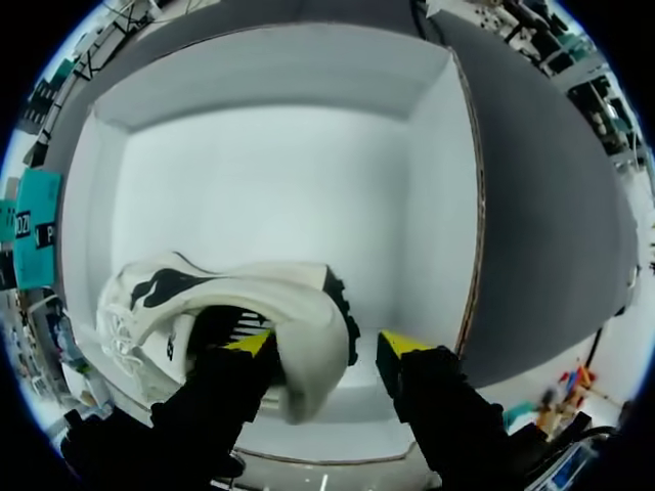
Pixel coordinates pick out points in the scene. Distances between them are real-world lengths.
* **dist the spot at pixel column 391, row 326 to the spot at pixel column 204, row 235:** 20.0 cm
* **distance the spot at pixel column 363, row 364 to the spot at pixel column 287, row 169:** 20.2 cm
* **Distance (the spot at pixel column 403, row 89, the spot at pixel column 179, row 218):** 24.6 cm
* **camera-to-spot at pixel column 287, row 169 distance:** 18.5 cm
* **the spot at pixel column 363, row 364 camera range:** 19.3 cm
